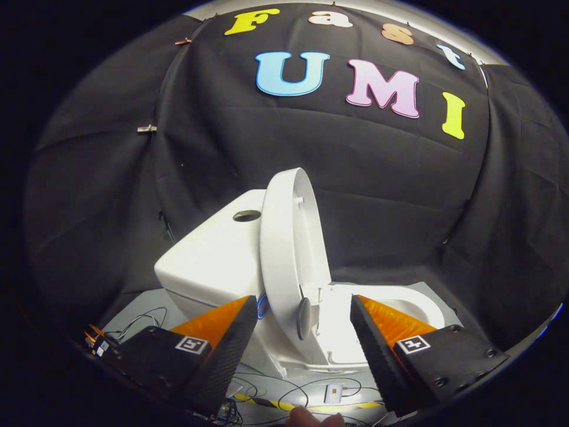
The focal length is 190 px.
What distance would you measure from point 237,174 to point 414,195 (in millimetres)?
863

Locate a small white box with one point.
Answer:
(332,392)

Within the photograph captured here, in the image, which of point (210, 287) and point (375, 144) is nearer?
point (210, 287)

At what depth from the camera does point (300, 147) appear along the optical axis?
30.79 inches

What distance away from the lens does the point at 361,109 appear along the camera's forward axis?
2.222ft

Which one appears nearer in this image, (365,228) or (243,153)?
(243,153)

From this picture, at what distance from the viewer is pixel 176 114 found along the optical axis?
76.8 centimetres

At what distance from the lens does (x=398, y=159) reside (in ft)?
2.431

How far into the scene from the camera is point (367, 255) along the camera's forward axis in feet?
3.246

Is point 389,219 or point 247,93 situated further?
point 389,219

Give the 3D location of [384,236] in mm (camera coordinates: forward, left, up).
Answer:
(919, -522, -136)

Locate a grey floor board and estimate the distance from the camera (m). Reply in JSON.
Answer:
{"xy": [160, 315], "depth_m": 0.708}

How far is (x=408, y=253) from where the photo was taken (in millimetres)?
966

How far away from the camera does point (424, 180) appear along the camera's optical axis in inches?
29.99

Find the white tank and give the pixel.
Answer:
(207,261)

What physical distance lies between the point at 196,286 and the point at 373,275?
1.121 meters

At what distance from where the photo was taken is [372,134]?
71.5 cm

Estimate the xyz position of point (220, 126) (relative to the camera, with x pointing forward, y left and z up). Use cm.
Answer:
(77.4, 30.2, 45.6)

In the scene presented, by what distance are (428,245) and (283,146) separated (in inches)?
41.26

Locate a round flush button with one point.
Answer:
(246, 215)

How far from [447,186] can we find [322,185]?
690mm
